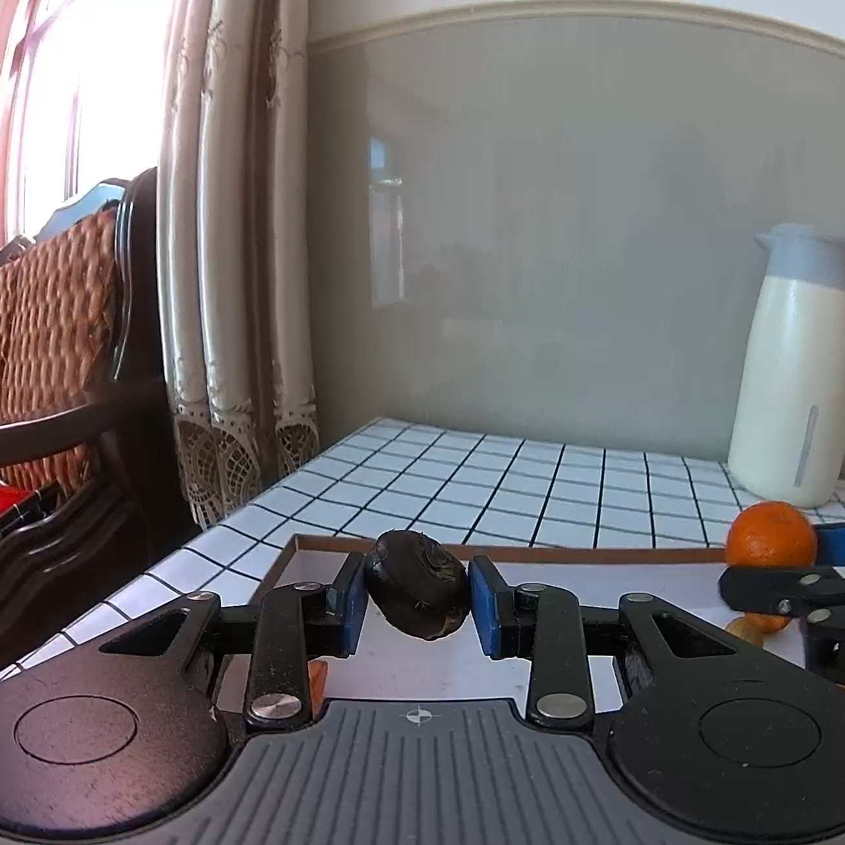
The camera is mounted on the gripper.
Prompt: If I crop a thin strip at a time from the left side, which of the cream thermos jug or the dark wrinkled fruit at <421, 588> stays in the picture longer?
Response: the cream thermos jug

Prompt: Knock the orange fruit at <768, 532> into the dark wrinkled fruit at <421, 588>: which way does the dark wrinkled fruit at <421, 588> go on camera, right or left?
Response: left

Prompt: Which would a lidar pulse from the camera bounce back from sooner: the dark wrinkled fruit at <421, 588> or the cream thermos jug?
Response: the dark wrinkled fruit

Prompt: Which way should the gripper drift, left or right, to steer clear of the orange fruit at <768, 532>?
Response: left

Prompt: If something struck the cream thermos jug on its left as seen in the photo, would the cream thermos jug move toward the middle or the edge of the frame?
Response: the edge

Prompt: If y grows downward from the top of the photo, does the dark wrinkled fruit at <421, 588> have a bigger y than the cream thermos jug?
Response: yes

